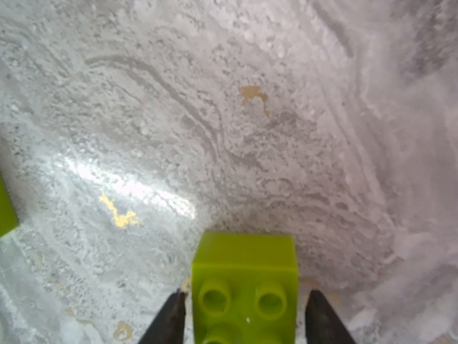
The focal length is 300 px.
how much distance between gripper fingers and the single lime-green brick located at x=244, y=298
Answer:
About 11 millimeters.
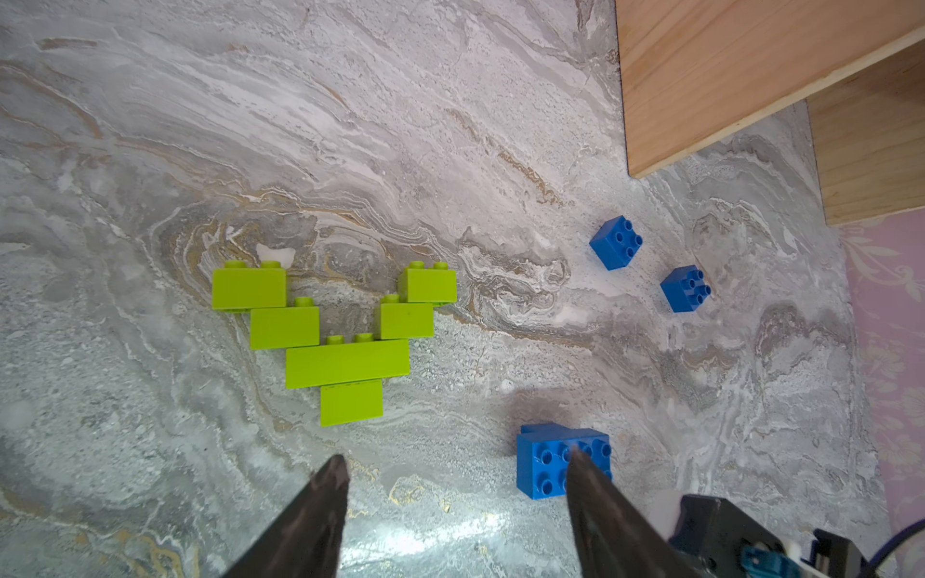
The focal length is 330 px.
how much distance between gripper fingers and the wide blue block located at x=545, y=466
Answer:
About 134 millimeters.
